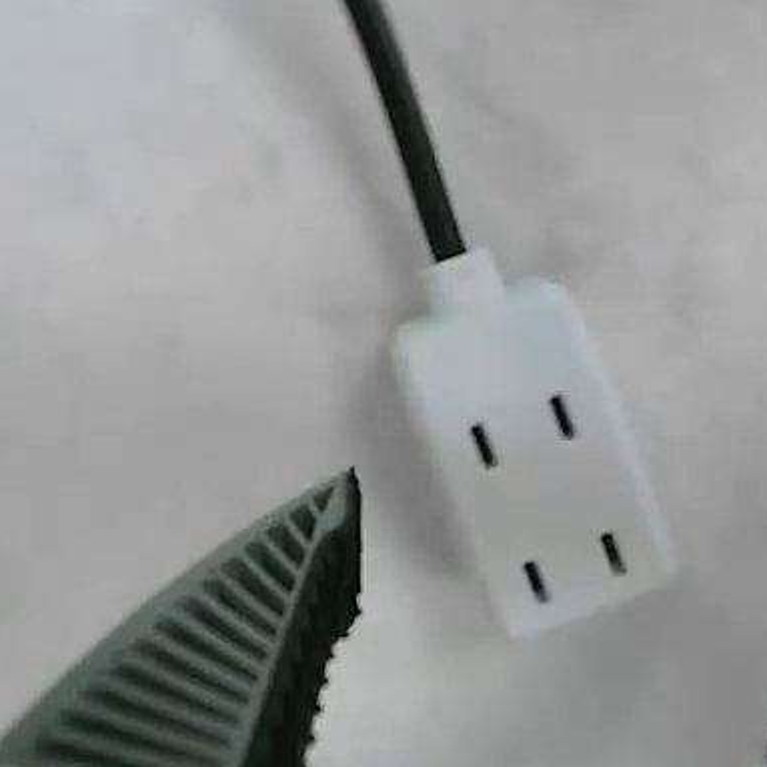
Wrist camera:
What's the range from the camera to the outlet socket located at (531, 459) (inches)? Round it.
5 inches
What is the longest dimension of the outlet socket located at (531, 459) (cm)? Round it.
6 centimeters
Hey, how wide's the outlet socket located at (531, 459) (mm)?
29 millimeters
